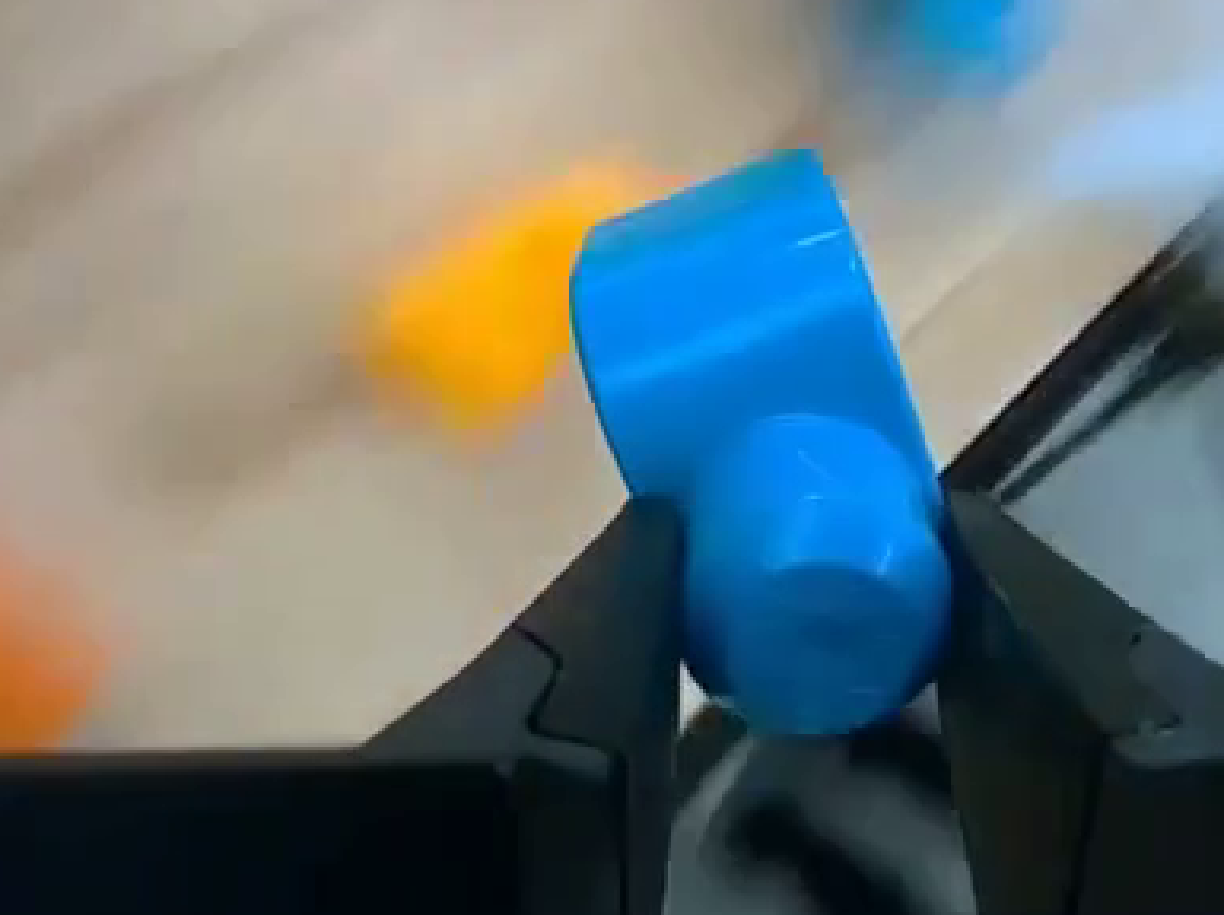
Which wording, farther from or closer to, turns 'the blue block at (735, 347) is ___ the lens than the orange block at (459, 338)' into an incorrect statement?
farther from
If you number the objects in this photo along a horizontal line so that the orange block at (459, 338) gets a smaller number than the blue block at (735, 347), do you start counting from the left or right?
left
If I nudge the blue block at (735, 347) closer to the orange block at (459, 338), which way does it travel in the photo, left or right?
left
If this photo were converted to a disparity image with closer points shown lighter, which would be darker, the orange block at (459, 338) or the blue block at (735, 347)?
the orange block
